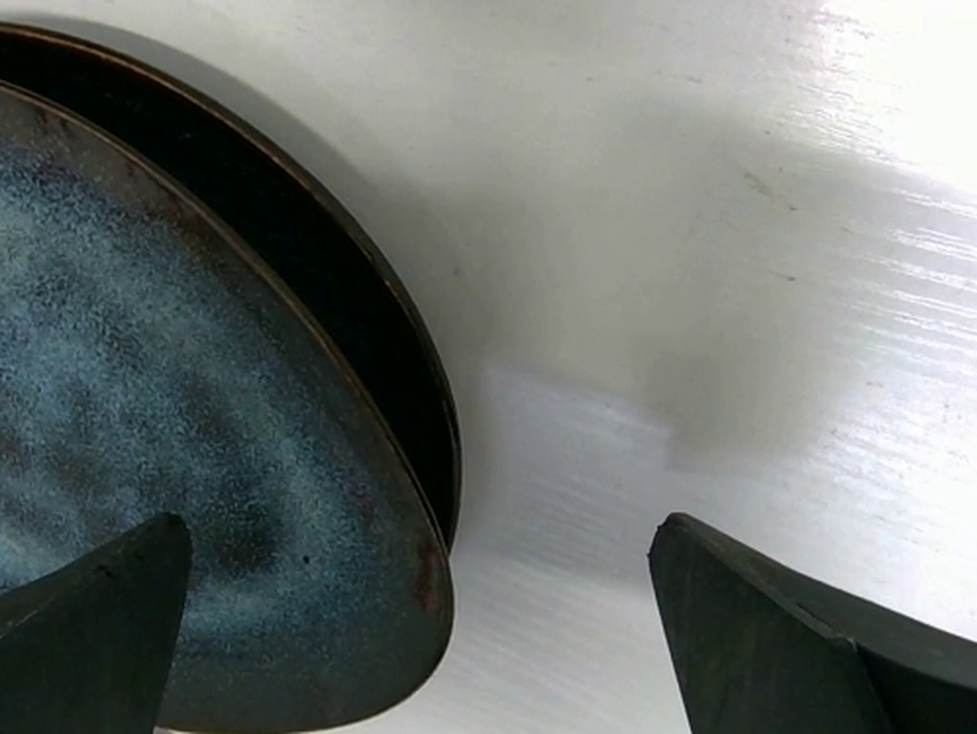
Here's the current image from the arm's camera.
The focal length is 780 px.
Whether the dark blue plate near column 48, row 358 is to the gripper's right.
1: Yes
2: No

2

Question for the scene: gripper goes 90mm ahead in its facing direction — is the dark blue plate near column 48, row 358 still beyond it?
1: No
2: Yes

1

